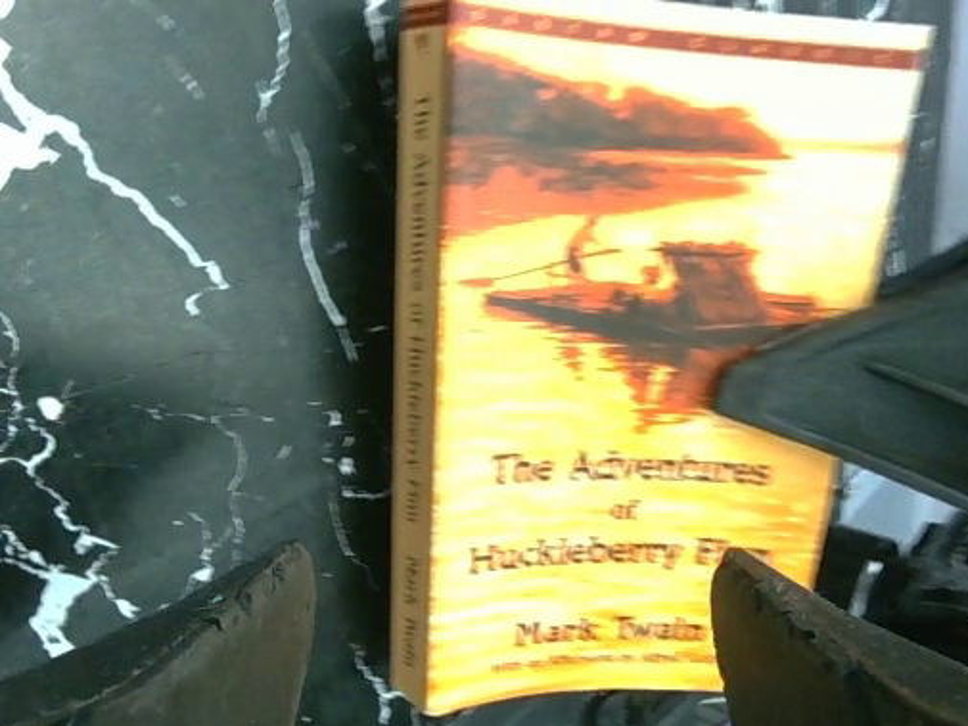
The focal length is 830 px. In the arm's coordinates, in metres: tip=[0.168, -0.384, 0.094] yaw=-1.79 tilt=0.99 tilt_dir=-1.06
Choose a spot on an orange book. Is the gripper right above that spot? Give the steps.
Orange book: at (652, 144)
Where the gripper would land: (268, 479)
Error right in the image ≈ 0.062 m
Error up in the image ≈ 0.076 m
Image right, in the arm's axes = (cos(yaw), sin(yaw)) = (cos(-1.79), sin(-1.79)) = (-0.217, -0.976)
Image up, in the arm's axes = (-sin(yaw), cos(yaw)) = (0.976, -0.217)
Move = error right × image right + error up × image up = 0.062 × (-0.217, -0.976) + 0.076 × (0.976, -0.217) = (0.061, -0.077) m
Goal = tip + move = (0.168, -0.384) + (0.061, -0.077) = (0.229, -0.461) m
Length of the move = √(0.061² + (-0.077)²) = 0.098 m
Lined up (within 0.02 m)? 0.098 ≥ 0.02, so no
